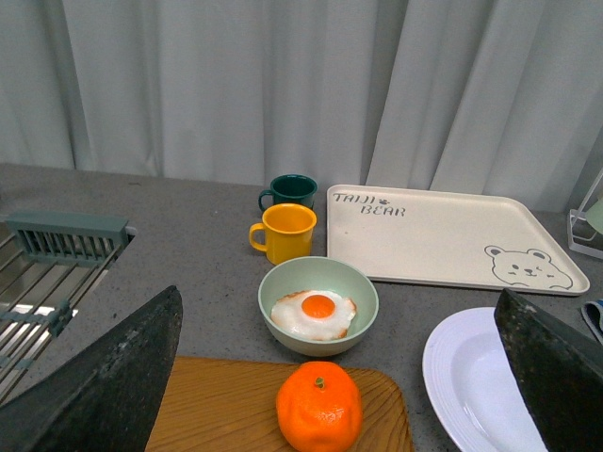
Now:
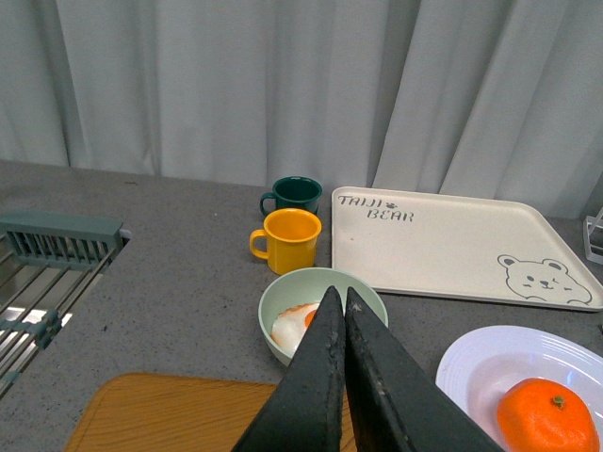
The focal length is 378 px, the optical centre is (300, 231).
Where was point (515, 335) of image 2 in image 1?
hidden
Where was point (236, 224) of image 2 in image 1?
[236, 220]
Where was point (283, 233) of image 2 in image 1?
[280, 225]
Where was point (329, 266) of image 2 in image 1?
[324, 256]
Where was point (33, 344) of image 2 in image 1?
[46, 332]
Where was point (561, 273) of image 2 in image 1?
[544, 262]
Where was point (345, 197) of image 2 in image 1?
[339, 194]
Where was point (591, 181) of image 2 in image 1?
[573, 175]
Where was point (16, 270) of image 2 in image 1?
[25, 268]
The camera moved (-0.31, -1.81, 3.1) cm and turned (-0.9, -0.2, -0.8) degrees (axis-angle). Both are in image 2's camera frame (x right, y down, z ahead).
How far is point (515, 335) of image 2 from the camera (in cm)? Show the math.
Match in image 1: hidden, so can't triangulate
Estimated depth ~ 41.7 cm
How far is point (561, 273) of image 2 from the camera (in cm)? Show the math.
Match in image 1: (544, 262)
Lens distortion: small
Corrected for the turn = (544, 262) rotated by (0.9, 0.2, 0.8) degrees = (545, 260)
Parallax in x = 545 - 561 = -16 px
Pixels from centre = 545 - 300 = 245 px
Depth = (focal length * move right - pixels from centre * move ahead) / parallax = (378 * (-0.31) - 245 * 3.1) / (-16) = (-117.18 - 759.5) / (-16) = -876.68 / (-16) = 54.8 cm
